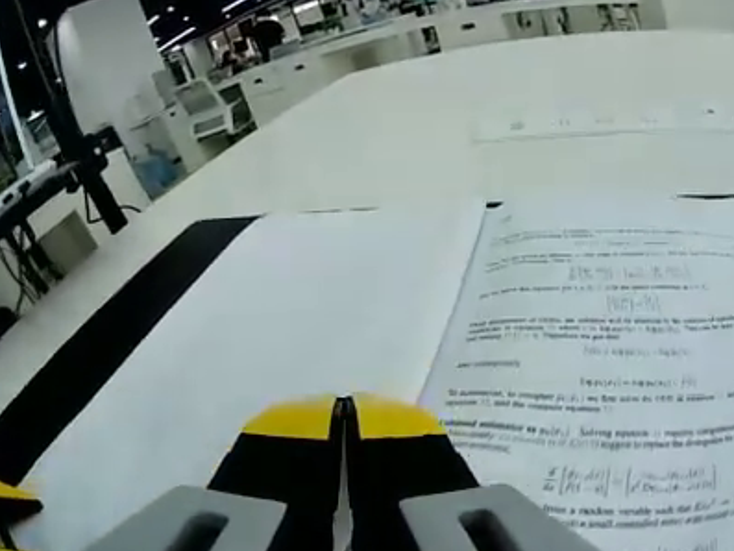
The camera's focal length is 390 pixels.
Measured from the camera, the farther of pixel column 444, row 171 and pixel column 61, row 172 is pixel column 61, row 172.
Measured from the camera, the farther of pixel column 270, row 287 and pixel column 148, row 100 is pixel column 148, row 100.
Measured from the camera, the farther of pixel column 374, row 169 and pixel column 237, row 117 is pixel column 237, row 117.
The depth of pixel column 150, row 45 is 142.4 inches.
